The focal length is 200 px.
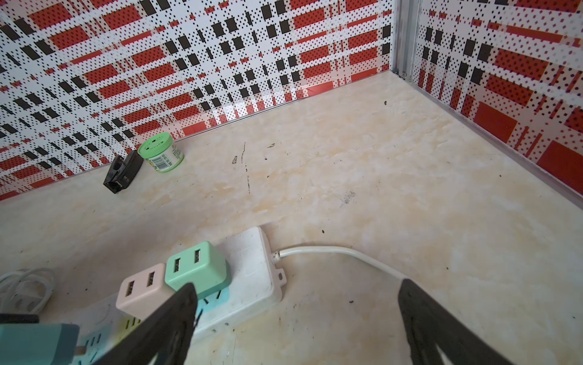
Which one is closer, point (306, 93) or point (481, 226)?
point (481, 226)

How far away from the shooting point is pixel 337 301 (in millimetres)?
196

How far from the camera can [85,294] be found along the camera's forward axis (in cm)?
27.8

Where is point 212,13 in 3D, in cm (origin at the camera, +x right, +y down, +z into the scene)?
(-17.2, -31.8, 42.0)

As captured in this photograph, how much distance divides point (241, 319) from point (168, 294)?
0.07 metres

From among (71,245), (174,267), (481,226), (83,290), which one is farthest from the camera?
(71,245)

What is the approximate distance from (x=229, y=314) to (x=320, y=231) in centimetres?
12.4

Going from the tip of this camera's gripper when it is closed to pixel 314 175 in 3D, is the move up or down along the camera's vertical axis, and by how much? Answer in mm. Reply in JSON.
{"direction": "up", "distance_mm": 54}

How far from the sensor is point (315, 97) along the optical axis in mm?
486

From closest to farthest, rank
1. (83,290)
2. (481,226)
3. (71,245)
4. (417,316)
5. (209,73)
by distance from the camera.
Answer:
(417,316), (481,226), (83,290), (71,245), (209,73)

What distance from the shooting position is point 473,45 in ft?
1.08

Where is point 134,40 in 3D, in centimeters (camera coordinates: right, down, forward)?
(-33.7, -27.0, 42.7)

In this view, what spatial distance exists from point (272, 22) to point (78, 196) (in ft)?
1.86

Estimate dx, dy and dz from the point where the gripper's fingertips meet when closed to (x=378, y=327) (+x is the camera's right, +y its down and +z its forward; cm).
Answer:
(7.3, 7.0, 8.2)

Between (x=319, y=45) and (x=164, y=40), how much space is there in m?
0.34

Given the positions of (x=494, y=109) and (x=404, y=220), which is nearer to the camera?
(x=404, y=220)

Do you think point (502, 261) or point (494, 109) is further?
point (494, 109)

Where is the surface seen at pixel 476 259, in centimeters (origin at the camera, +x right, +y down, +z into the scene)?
(16.9, 7.2, 19.0)

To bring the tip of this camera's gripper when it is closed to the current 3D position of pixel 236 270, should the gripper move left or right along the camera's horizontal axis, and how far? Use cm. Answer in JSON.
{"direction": "left", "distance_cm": 6.0}

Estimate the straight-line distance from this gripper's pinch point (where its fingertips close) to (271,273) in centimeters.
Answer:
11.6

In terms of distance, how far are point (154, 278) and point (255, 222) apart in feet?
0.43

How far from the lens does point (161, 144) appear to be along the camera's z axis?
40.7cm

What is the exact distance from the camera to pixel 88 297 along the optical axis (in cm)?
27.2

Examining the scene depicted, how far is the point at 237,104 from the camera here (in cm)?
55.4

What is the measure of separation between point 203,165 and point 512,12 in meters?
0.53

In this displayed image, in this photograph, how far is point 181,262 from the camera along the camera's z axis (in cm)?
17.8

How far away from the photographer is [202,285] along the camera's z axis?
0.18 metres
